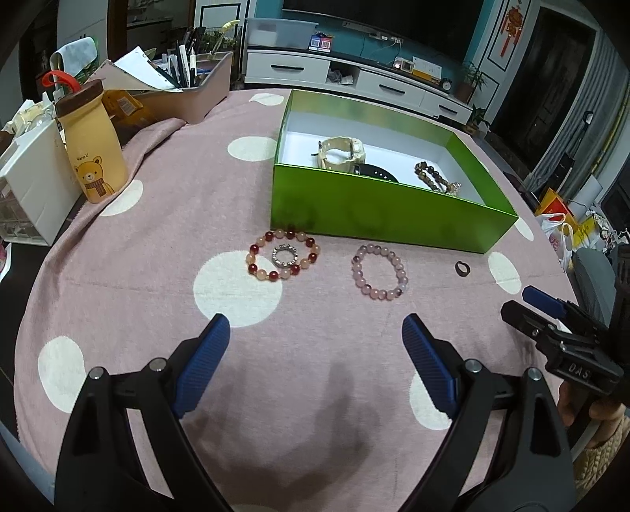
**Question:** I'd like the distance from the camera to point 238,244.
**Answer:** About 20.6 cm.

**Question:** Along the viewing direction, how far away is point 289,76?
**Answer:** About 141.8 cm.

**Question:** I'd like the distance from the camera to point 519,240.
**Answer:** About 31.1 cm.

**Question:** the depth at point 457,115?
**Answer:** About 172.0 cm.

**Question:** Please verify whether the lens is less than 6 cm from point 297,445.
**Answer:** Nope.

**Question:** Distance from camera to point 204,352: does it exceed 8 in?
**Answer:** Nope.

